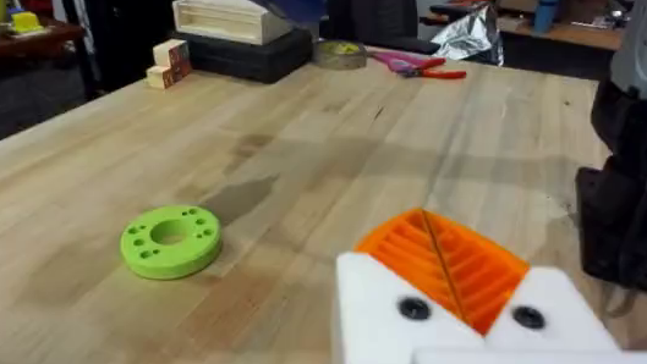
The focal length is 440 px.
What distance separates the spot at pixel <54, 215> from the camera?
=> It's roughly 45.0 centimeters from the lens.
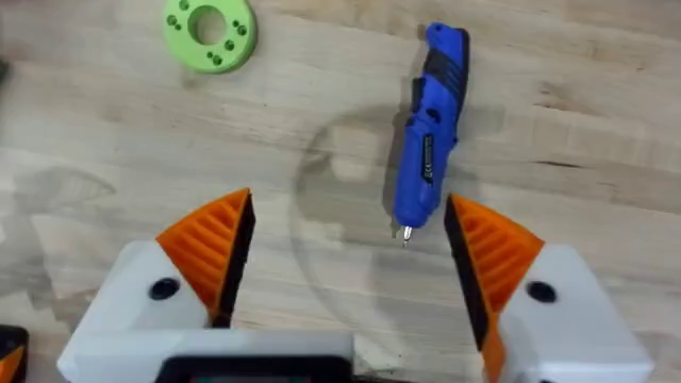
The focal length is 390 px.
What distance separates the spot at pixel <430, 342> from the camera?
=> It's roughly 44.9 centimeters from the lens.
